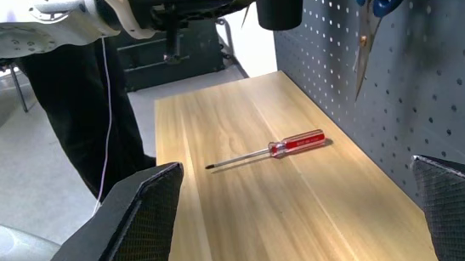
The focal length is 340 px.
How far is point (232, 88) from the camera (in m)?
0.692
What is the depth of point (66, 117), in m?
0.937
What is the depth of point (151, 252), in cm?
7.5
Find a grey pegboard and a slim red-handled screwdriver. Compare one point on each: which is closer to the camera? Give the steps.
Grey pegboard: pixel (433, 99), depth ≈ 30.0 cm
Slim red-handled screwdriver: pixel (314, 138), depth ≈ 48.4 cm
Compare the depths: 30.0 < 48.4
Answer: grey pegboard
